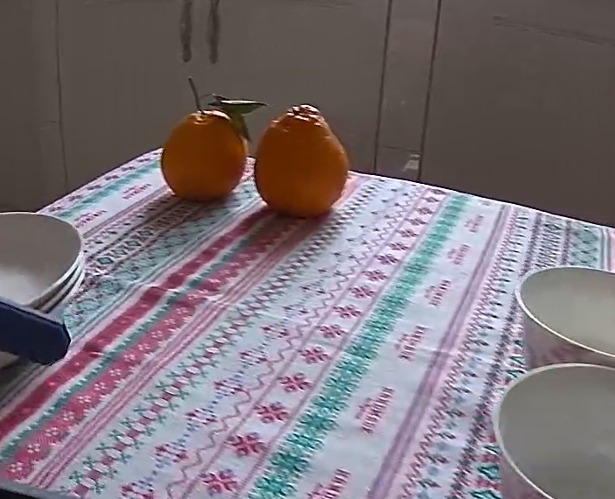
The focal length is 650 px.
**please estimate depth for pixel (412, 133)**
Approx. 1.191 m.

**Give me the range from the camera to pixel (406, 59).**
Approx. 1.140 m.

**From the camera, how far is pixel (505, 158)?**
Approx. 1.148 m.

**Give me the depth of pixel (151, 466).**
Approx. 0.293 m.

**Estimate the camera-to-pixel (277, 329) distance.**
Approx. 0.405 m.

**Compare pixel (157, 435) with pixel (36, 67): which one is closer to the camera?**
Pixel (157, 435).

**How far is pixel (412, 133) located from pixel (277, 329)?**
Approx. 0.856 m.

